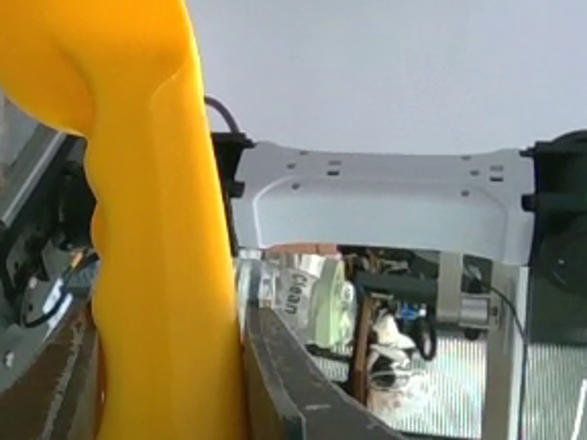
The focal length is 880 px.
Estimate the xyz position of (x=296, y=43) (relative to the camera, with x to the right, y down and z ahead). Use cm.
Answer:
(0.1, -18.0, 90.2)

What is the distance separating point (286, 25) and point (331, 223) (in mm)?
352

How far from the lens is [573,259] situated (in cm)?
56.0

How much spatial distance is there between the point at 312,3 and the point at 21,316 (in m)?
0.44

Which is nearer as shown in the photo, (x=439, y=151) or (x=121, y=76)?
(x=121, y=76)

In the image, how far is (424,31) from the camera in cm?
87.2

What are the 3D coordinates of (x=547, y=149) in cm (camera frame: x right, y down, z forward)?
(15.7, -4.5, 57.5)

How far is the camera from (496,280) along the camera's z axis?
3.882 ft

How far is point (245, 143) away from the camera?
629mm

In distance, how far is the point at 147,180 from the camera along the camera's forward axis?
0.14m

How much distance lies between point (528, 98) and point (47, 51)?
0.80 metres

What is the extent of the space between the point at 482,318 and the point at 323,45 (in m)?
0.50

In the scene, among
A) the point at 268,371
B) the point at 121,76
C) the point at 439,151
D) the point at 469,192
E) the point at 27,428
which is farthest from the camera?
the point at 439,151

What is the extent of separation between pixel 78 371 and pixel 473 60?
0.82m

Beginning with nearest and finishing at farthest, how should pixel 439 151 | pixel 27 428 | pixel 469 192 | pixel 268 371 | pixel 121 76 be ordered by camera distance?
1. pixel 27 428
2. pixel 268 371
3. pixel 121 76
4. pixel 469 192
5. pixel 439 151

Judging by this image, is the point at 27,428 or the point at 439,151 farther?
the point at 439,151

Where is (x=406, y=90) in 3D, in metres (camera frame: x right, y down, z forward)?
(0.112, -0.133, 0.918)

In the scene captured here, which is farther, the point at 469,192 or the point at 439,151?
the point at 439,151

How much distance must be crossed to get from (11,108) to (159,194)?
1.602ft

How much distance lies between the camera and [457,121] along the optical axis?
93.3 centimetres

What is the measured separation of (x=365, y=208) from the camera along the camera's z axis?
58.9 cm

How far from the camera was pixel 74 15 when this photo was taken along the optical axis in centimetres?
15.7

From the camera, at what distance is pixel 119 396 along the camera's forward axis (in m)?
0.12
